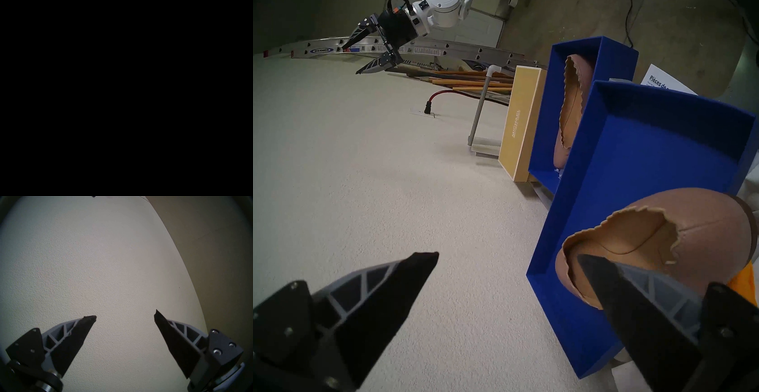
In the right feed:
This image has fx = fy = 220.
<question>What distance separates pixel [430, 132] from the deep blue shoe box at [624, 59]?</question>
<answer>72.2 centimetres</answer>
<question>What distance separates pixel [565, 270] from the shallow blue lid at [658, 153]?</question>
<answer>16.5 centimetres</answer>
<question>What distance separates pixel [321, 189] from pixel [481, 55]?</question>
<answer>202.5 centimetres</answer>
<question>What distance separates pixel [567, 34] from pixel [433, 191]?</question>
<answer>228.3 centimetres</answer>
